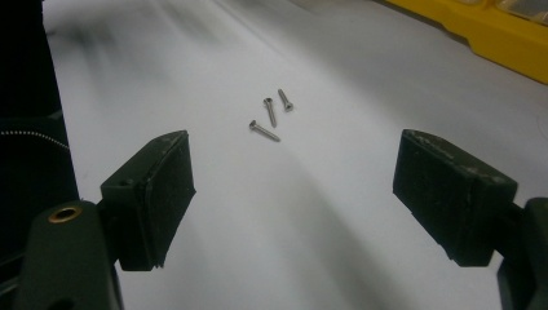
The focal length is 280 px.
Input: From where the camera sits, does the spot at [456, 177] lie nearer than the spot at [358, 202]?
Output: Yes.
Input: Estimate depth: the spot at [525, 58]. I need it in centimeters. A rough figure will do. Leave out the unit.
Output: 18
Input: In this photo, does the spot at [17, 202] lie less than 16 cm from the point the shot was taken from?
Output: No.
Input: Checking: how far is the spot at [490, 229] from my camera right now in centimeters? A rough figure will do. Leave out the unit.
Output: 7
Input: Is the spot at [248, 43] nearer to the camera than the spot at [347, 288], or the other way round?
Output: spot at [347, 288]
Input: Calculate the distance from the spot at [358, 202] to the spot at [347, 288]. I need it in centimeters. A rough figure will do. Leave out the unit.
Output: 5
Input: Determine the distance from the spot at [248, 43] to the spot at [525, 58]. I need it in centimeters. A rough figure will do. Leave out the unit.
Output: 21
